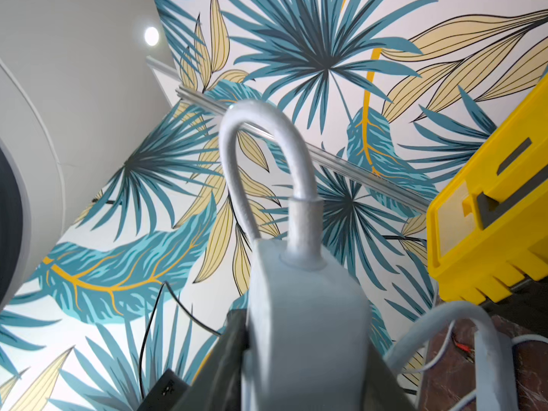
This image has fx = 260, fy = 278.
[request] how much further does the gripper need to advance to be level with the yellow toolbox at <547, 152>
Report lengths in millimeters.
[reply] 188 millimeters
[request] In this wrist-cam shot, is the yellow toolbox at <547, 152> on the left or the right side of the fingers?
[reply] right
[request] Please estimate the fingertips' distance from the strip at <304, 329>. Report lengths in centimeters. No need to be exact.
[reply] 4 centimeters
